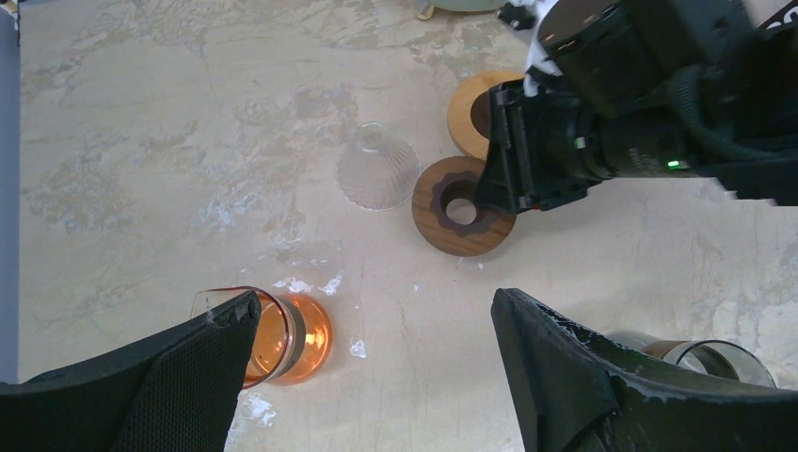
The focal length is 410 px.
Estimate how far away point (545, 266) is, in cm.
42.5
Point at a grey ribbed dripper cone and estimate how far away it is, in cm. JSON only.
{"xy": [377, 164], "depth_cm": 45.7}
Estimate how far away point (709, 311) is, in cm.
41.1
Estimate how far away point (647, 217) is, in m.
0.44
